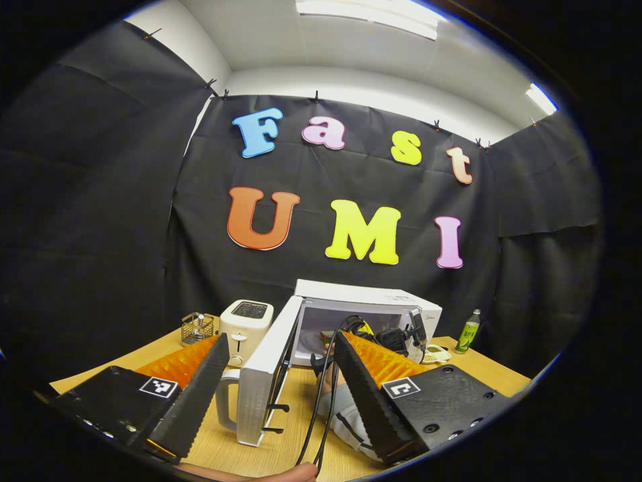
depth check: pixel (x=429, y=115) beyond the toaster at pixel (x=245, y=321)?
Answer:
yes
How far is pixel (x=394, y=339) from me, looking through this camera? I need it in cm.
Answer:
Roughly 37.0 cm from the viewpoint.
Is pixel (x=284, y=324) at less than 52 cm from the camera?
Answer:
yes
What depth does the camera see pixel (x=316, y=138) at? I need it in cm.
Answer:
Around 96.2 cm.
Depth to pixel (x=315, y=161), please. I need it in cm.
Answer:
It's 95.6 cm away.
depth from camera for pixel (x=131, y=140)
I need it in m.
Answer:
I'd estimate 0.467 m.
